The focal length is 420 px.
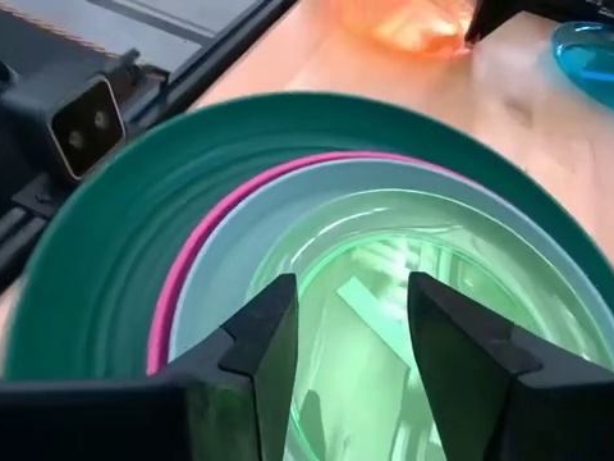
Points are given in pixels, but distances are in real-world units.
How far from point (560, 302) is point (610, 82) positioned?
307mm

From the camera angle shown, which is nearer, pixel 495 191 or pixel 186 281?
pixel 186 281

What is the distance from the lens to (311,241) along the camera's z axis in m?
0.17

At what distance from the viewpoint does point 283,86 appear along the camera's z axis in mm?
317

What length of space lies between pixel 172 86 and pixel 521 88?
295mm

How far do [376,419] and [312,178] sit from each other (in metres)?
0.10

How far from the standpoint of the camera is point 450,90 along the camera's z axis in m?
0.35

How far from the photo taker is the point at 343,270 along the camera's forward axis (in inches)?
6.73

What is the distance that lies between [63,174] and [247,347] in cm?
17.7

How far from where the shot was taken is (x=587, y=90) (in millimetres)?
370

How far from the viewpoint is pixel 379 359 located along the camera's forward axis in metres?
0.16

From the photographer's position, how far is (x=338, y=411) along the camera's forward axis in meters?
0.15

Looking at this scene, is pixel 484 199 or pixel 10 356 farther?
pixel 484 199

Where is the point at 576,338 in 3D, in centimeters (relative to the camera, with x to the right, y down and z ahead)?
(11.6, 4.7, 17.6)

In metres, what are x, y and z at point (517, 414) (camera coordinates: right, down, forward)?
(0.031, 0.027, 0.060)

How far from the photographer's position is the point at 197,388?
0.04 meters

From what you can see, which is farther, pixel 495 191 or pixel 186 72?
pixel 186 72

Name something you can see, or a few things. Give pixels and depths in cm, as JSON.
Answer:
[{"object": "lime plate", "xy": [347, 261], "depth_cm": 17.2}]
